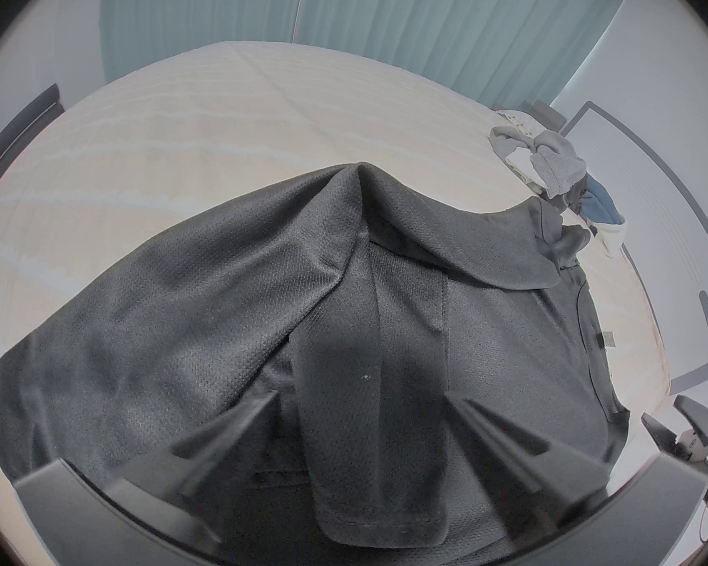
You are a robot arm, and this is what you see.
As far as I can tell, the spot at pixel 298,315 is 9.9 centimetres from the camera.
As far as I can tell, the spot at pixel 452,123 is 35.8 centimetres from the camera.
As far as I can tell, the spot at pixel 407,146 is 23.0 centimetres from the camera.
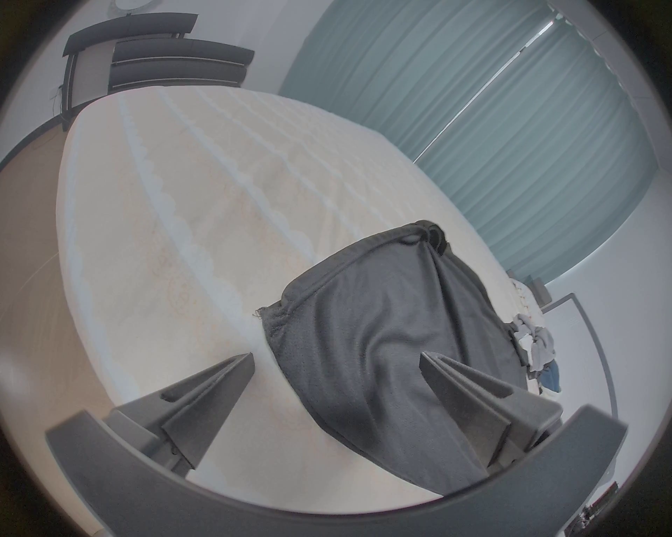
As far as I can tell, the spot at pixel 448,200 is 93.9 centimetres from the camera.
As far as I can tell, the spot at pixel 355,187 is 27.0 centimetres from the camera.
As far as I can tell, the spot at pixel 397,423 is 10.1 centimetres from the camera.
